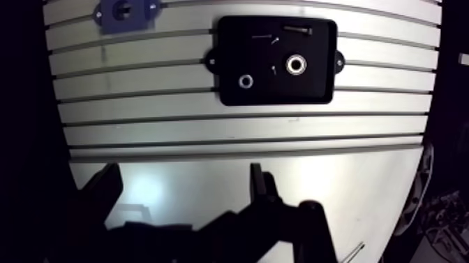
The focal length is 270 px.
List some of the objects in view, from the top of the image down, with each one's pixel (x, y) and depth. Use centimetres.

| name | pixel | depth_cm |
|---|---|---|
| metal bolt | [307, 31] | 40.1 |
| black plastic tray | [252, 52] | 42.5 |
| metal nut | [246, 82] | 44.5 |

